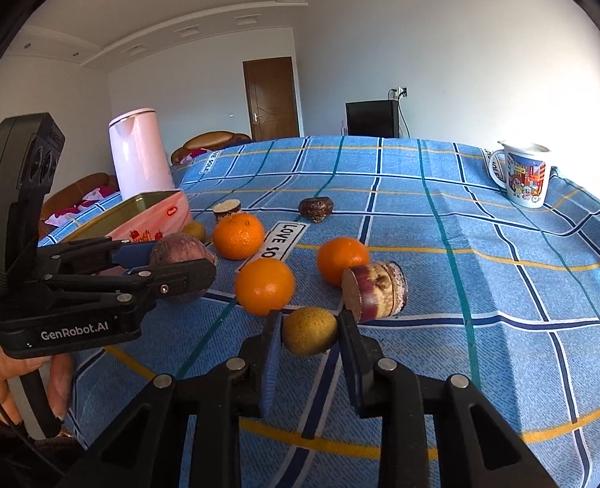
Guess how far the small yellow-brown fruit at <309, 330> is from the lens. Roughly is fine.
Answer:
9 cm
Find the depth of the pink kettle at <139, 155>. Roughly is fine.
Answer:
42 cm
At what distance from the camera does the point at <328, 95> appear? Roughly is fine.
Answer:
276 cm
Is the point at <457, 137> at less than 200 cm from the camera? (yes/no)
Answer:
Yes
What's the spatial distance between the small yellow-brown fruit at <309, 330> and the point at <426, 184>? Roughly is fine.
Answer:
35 cm
